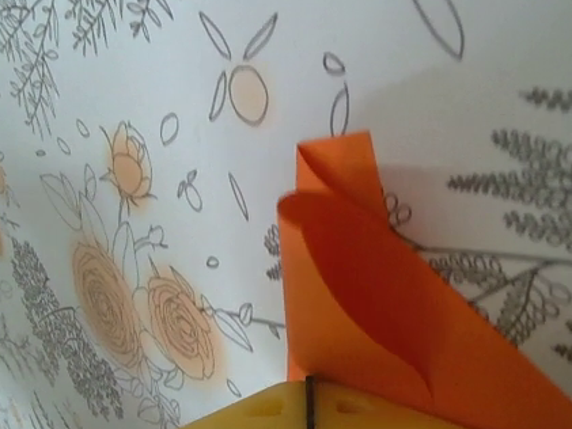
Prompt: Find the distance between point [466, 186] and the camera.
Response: 6.1 centimeters

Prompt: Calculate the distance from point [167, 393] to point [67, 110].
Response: 7.8 centimeters

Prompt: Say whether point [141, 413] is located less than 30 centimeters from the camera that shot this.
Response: yes

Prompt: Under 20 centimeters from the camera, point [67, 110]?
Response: yes

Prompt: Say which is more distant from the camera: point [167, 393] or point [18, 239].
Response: point [18, 239]

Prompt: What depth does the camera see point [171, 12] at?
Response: 9.1 centimeters

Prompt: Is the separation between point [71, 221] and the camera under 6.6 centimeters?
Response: no

